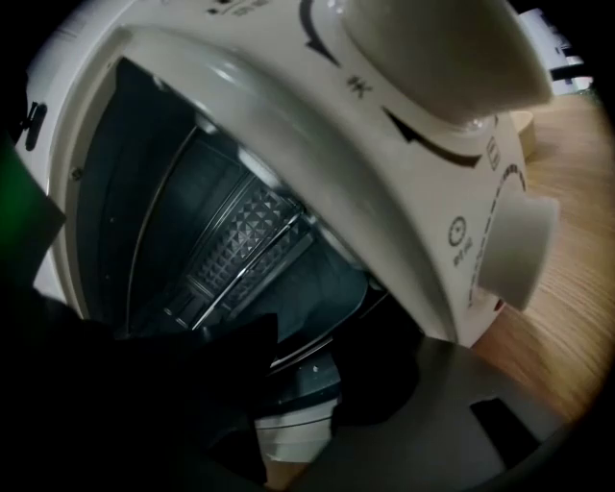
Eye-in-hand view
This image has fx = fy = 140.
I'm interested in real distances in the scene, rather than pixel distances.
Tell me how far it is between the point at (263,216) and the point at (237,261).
111 mm
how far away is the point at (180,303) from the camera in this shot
235 mm
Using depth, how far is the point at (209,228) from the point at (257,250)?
106 mm
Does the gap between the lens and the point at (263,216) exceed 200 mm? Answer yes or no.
Yes
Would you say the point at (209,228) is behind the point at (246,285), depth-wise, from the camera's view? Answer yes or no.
No
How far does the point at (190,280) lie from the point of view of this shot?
287 mm
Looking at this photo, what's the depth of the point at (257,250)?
281 mm
